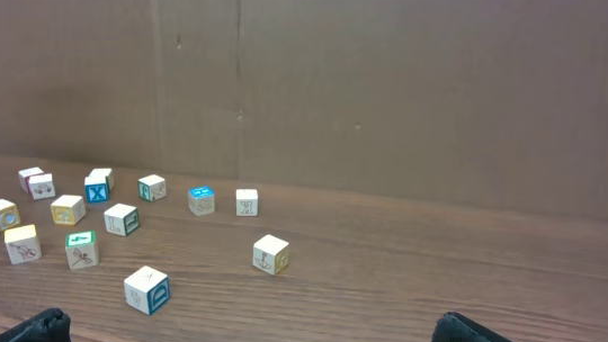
Query: Can you estimate how wide the white cube near [269, 248] actually is? Measure in millimetres. A rough figure will do. Tell me briefly.
Result: About 41 mm, judging by the image.
Query: More than 70 mm wide: is that true of the block near [146, 287]? Return a boolean.
Result: False
Query: Now determine: the block near [146, 287] or the white cube near [269, 248], which is farther from the camera? Answer in a sentence.
Result: The white cube is the farther one.
Query: Depth to the pale cube near [81, 246], please. Measure in millimetres. A rough figure will do. Tell me briefly.
Result: 401 mm, roughly.
